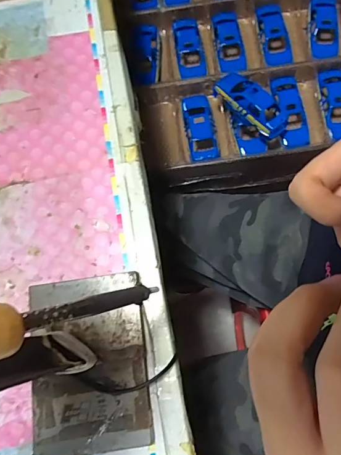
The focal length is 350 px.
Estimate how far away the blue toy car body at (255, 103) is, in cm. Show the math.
Edges: (222, 77), (284, 131)
Physical span ≈ 13.1 cm
Span in pixels = √((284 − 222)² + (131 − 77)²) = 82 px
Depth = focal length × physical span / span in pixels = 350 × 13.1 / 82 = 55.9 cm
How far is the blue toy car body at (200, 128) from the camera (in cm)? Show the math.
Edges: (193, 95), (206, 161)
Physical span ≈ 11.2 cm
Span in pixels = √((206 − 193)² + (161 − 95)²) = 67 px
Depth = focal length × physical span / span in pixels = 350 × 11.2 / 67 = 58.5 cm
